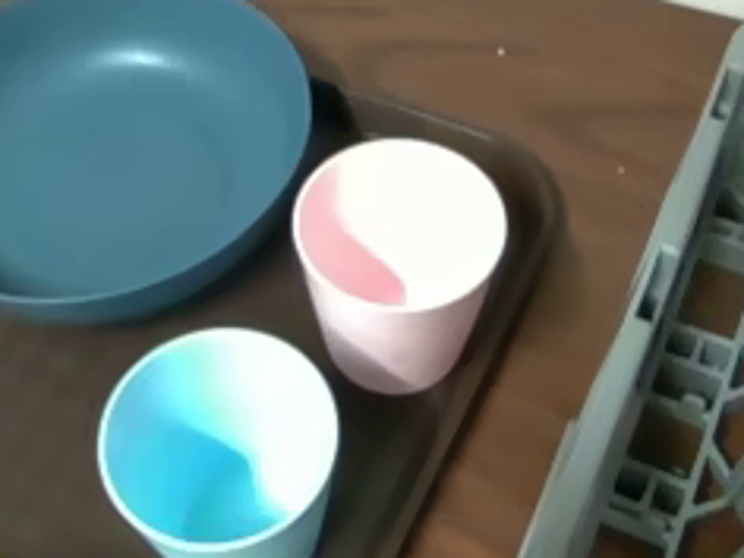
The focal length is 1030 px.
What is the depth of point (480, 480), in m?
0.40
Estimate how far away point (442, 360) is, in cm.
39.5
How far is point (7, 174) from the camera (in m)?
0.50
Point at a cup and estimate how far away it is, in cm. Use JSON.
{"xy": [401, 225], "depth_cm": 39.8}
